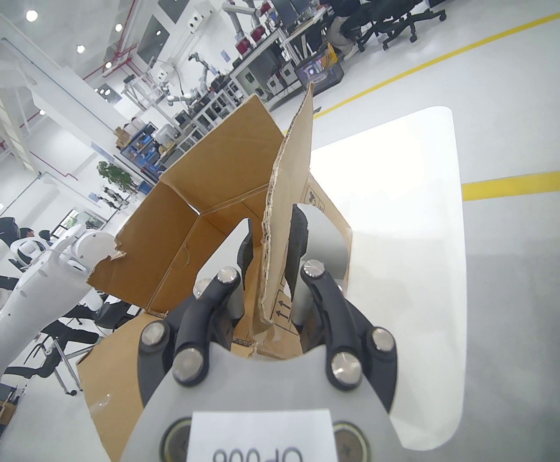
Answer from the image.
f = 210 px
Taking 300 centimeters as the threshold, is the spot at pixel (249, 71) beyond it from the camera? yes
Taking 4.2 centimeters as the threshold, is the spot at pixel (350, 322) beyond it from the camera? yes
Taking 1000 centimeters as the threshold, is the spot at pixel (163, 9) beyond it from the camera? no
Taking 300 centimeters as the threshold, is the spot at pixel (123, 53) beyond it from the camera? yes
